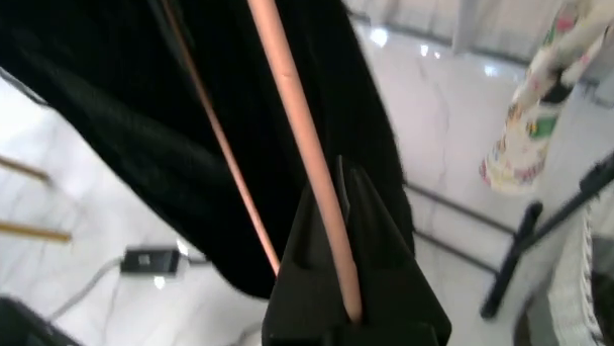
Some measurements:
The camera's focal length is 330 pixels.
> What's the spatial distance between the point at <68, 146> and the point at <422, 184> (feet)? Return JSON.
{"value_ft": 5.5}
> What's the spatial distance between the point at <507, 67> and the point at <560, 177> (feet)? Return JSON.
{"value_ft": 1.7}
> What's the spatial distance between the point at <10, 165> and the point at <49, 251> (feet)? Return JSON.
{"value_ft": 1.4}
